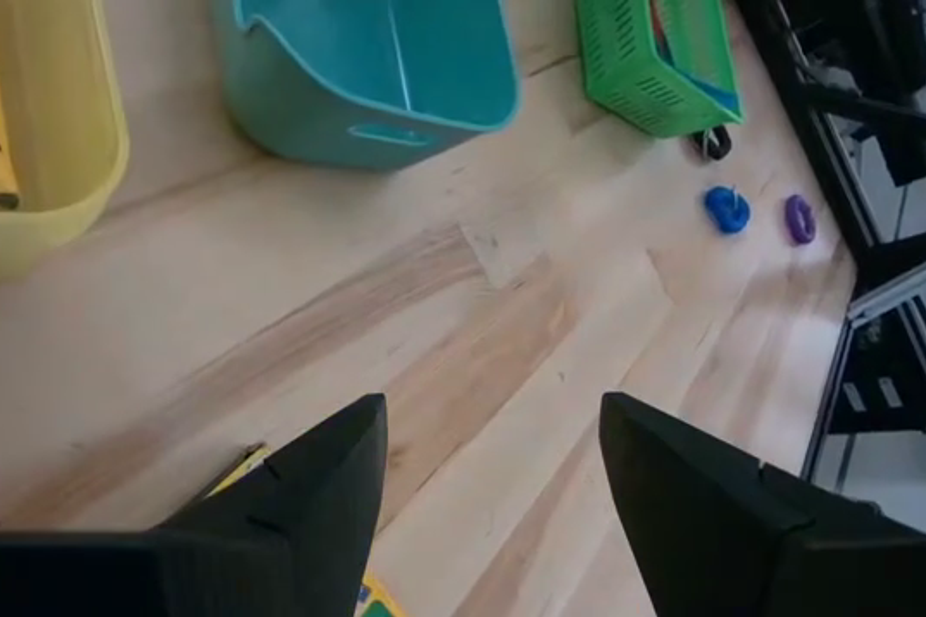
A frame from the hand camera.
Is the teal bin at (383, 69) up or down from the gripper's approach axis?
To aim directly at the teal bin at (383, 69), the end effector must shift, in its own frame, up.
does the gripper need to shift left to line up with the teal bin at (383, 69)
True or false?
True
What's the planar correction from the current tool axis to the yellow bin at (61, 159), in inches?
It's 4.1 inches to the left and 1.8 inches up in the gripper's frame.
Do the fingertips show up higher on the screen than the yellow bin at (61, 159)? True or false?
False.
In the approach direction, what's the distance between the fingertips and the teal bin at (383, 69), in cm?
17.8 centimeters or so.
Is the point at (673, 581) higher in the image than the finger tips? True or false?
False.
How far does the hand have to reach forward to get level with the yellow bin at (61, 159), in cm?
I'd say 4.3 centimeters.
